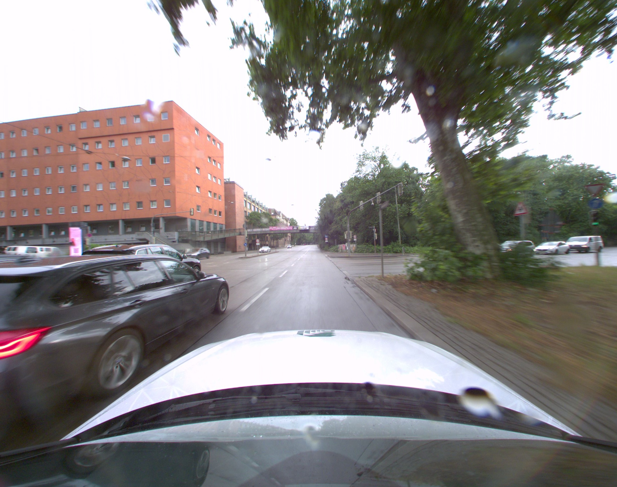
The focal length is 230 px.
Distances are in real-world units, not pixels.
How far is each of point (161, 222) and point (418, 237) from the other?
1788 inches

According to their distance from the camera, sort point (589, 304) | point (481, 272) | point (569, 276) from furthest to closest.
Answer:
point (569, 276) > point (481, 272) > point (589, 304)

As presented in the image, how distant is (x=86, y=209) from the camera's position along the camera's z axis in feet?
144

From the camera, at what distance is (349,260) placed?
21376 mm

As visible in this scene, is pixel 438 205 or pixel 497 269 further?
pixel 438 205

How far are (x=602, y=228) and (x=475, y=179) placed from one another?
63925mm

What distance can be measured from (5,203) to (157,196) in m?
33.7

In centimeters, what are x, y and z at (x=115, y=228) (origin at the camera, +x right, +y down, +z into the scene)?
(-3965, -279, 4634)

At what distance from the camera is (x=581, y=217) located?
45.8 metres

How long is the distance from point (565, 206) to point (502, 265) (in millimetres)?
60205

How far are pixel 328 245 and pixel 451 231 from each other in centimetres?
3879

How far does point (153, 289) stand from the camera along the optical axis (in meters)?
3.08

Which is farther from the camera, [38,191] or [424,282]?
[38,191]

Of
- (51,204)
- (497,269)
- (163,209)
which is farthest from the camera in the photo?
(51,204)

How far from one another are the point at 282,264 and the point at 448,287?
12.9 m

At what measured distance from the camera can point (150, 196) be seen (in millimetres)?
41833

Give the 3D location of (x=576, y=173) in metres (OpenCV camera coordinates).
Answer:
(54.78, -13.96, 47.91)

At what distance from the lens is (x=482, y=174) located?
8.88 m

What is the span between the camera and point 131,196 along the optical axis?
139 feet

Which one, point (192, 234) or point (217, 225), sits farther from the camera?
point (217, 225)

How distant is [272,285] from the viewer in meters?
8.72

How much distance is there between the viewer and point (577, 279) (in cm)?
808

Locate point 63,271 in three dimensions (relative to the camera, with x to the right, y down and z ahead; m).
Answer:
(-2.38, 0.28, 2.20)
